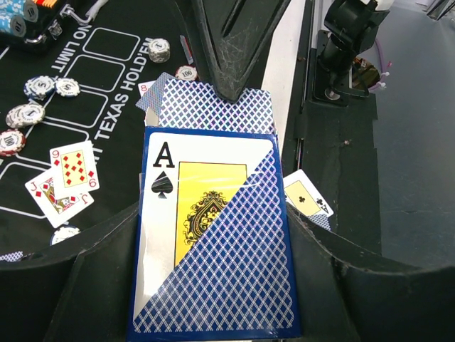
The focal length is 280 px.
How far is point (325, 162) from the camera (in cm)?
47.1
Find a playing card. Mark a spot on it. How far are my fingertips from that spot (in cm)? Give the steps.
Where the fingertips would meet: at (216, 206), depth ~ 14.9 cm
Playing card: at (72, 160), depth ~ 42.8 cm
Forward = object depth - fingertip depth = 42.8 - 14.9 = 27.9 cm
Right of the fingertips ~ -23.3 cm
Down from the fingertips ~ -3.8 cm
Distance = sqrt(forward**2 + right**2 + down**2) = sqrt(27.9**2 + (-23.3)**2 + (-3.8)**2) = 36.5 cm
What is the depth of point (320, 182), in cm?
45.4
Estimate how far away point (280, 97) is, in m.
0.52
